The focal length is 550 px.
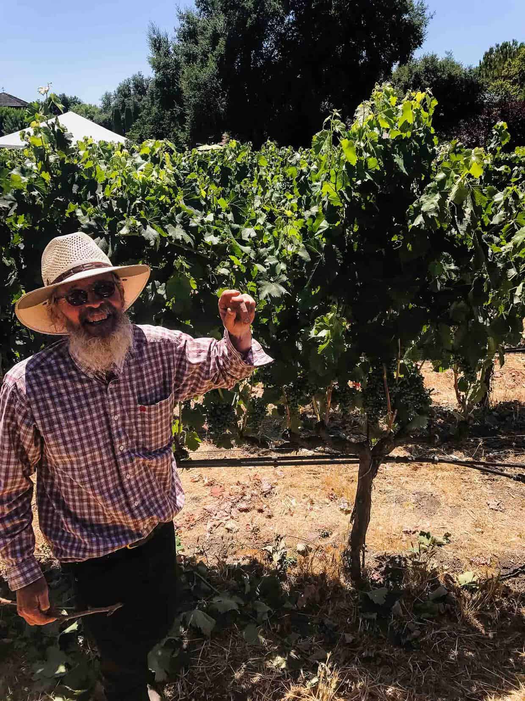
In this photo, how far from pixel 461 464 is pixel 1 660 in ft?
8.03

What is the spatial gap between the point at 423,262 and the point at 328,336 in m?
0.55

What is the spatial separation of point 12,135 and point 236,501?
11854 mm

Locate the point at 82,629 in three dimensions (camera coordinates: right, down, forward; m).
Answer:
(-0.84, 1.30, 2.57)

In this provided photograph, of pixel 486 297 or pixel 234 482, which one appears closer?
pixel 486 297

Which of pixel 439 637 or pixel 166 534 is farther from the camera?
pixel 439 637

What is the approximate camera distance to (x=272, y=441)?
328 centimetres

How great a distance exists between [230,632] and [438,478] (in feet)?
6.85

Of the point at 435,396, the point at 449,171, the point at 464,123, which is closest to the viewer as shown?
the point at 449,171

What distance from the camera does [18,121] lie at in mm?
39906

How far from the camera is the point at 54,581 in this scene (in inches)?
120

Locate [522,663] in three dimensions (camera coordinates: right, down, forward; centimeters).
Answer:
(117, 140, 248)

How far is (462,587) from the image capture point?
2.92 metres

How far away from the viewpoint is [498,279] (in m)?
2.34

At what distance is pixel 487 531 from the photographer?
3.45m

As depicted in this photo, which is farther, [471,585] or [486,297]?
[471,585]

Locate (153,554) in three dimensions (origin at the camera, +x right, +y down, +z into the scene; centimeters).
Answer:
(-37, 69, 187)

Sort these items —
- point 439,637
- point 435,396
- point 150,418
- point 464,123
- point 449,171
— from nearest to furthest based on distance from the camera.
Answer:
1. point 150,418
2. point 449,171
3. point 439,637
4. point 435,396
5. point 464,123

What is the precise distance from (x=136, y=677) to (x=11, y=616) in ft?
3.92

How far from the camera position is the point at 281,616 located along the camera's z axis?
2762 millimetres

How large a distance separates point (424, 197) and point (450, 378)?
4.15 metres

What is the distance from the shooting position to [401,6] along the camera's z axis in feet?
64.3

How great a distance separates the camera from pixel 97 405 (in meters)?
1.66
